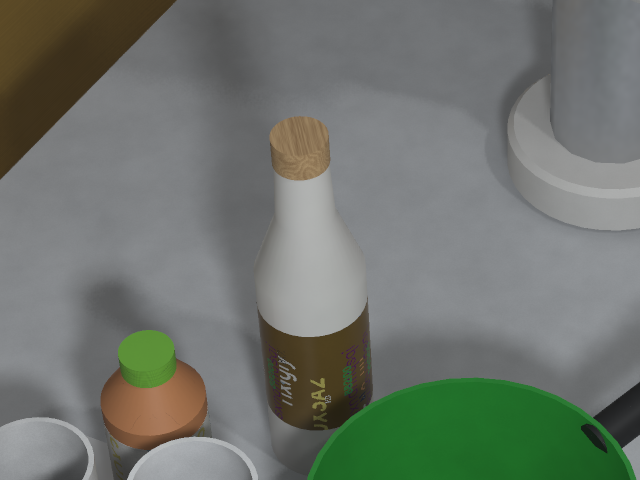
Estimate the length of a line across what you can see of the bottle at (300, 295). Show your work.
Real size ≈ 5.9 cm
Opposite edges: (256, 300), (366, 289)
Apparent size = √((366 − 256)² + (300 − 289)²) = 111 px
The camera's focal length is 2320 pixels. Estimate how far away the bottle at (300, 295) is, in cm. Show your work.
Distance = focal length × real size ÷ apparent size = 2320 × 5.9 ÷ 111 = 123.3 cm
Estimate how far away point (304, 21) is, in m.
1.607
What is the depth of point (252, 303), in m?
1.414
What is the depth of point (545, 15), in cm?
159.8
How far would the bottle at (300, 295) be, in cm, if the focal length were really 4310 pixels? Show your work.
Distance = focal length × real size ÷ apparent size = 4310 × 5.9 ÷ 111 = 229.1 cm
